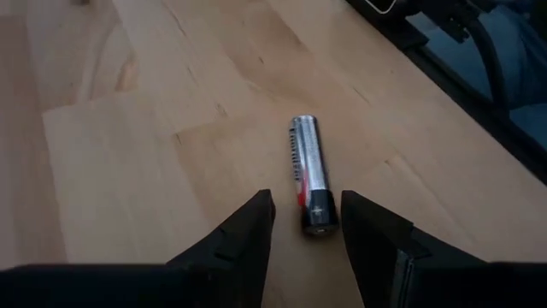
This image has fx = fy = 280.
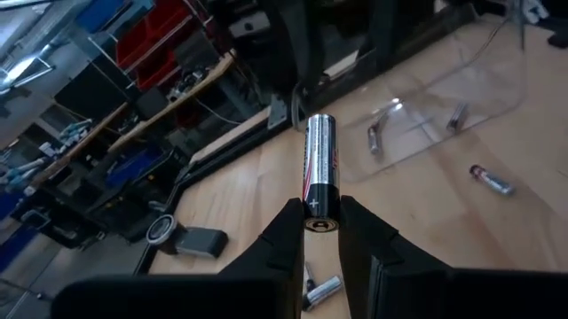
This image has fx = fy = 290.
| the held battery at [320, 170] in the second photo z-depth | 0.107 metres |
